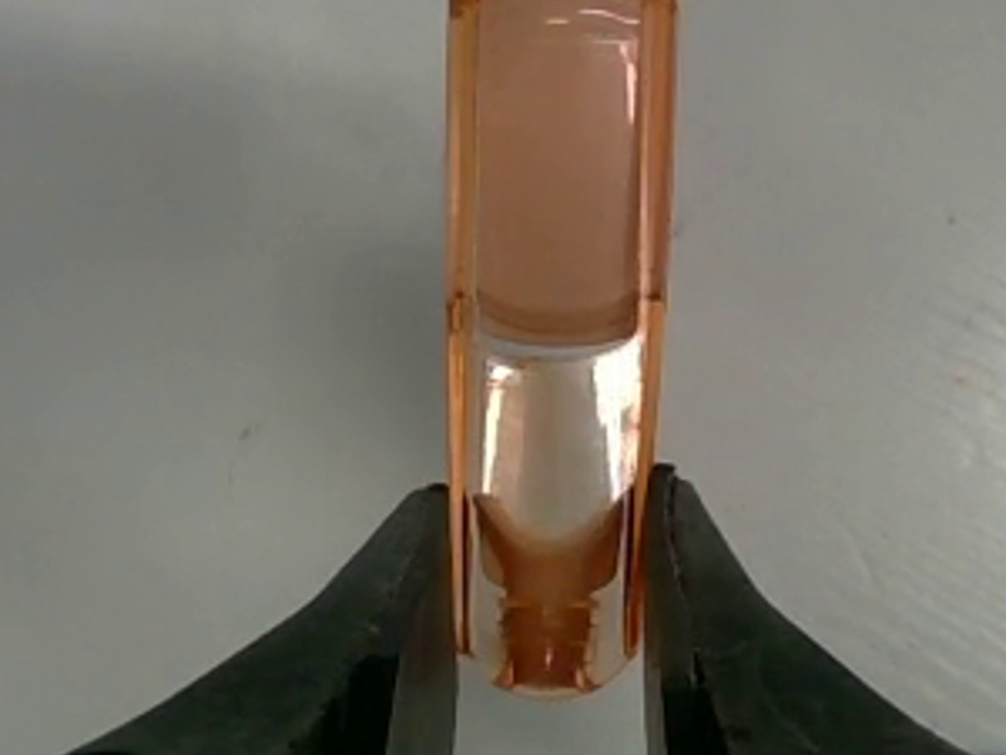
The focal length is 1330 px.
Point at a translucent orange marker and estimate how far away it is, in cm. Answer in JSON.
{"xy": [561, 152], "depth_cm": 14.8}
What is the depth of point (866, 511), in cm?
21.1
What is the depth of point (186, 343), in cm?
23.5
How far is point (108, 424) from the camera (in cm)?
23.4
